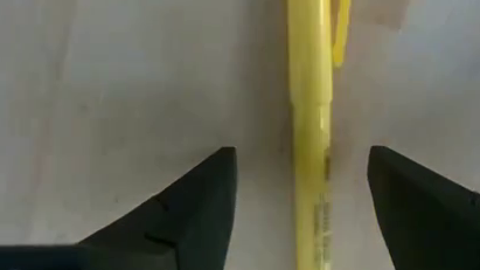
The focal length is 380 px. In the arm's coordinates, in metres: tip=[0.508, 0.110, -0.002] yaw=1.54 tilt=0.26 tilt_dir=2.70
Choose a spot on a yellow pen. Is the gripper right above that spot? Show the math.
Yellow pen: at (310, 127)
Spot straight below the gripper: (313, 169)
Error right in the picture ≈ -0.001 m
Error up in the picture ≈ 0.013 m
Picture right, in the arm's axes = (cos(yaw), sin(yaw)) = (cos(1.54), sin(1.54)) = (0.031, 1.000)
Picture up, in the arm's axes = (-sin(yaw), cos(yaw)) = (-1.000, 0.031)
Move = error right × picture right + error up × picture up = -0.001 × (0.031, 1.000) + 0.013 × (-1.000, 0.031) = (-0.013, -0.001) m
Goal = tip + move = (0.508, 0.110) + (-0.013, -0.001) = (0.495, 0.109) m
Length of the move = √((-0.013)² + (-0.001)²) = 0.013 m
Lined up (within 0.02 m)? 0.013 < 0.02, so yes
